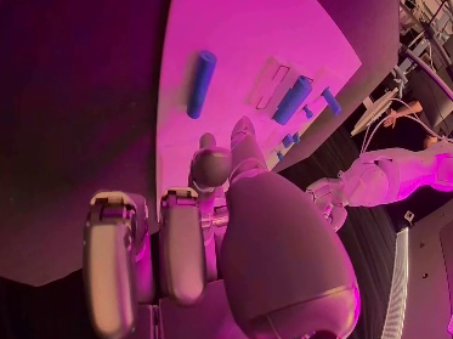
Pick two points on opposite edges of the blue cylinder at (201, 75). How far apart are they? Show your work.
True size ≈ 4.8 cm
Edges: (190, 116), (209, 51)
Apparent size = sqrt((209 - 190)^2 + (116 - 51)^2) = 68 px
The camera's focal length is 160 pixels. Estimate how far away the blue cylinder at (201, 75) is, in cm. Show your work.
Distance = focal length * true size / apparent size = 160 * 4.8 / 68 = 11.3 cm
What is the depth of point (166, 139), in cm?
16.0
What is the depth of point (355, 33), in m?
0.182
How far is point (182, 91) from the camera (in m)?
0.128
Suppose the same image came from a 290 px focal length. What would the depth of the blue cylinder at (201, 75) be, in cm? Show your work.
Distance = focal length * true size / apparent size = 290 * 4.8 / 68 = 20.5 cm
